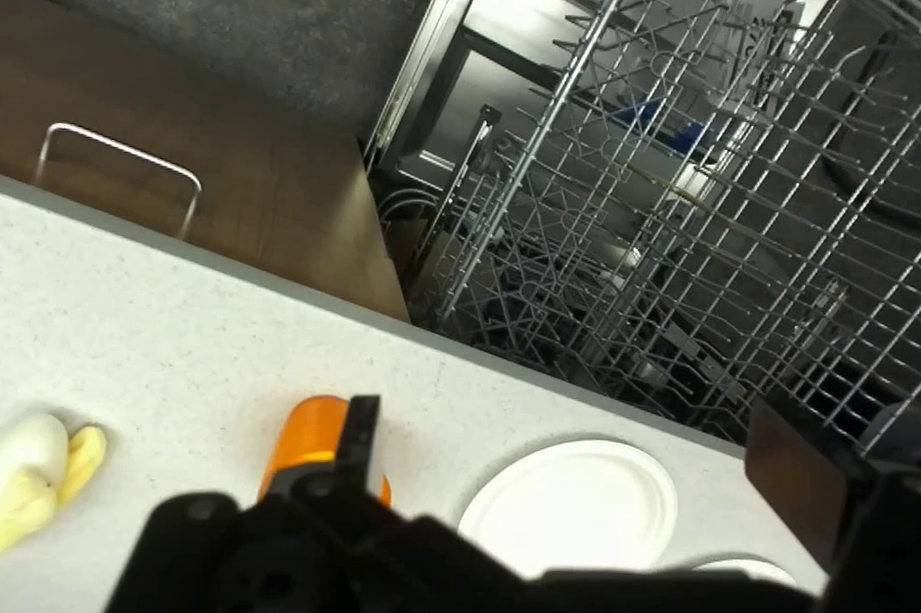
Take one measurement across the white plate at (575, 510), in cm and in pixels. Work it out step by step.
Real size: about 17.2 cm
Opposite edges: (462, 516), (676, 500)
Size in the image = sqrt((676 - 462)^2 + (516 - 500)^2) = 215 px
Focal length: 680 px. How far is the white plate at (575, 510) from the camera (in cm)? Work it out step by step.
Distance from the camera = focal length * real size / size in the image = 680 * 17.2 / 215 = 54.4 cm
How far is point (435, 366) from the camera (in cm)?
46.6
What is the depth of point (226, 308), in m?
0.43
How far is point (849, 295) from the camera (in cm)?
85.6
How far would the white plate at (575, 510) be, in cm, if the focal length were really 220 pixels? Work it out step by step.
Distance from the camera = focal length * real size / size in the image = 220 * 17.2 / 215 = 17.6 cm
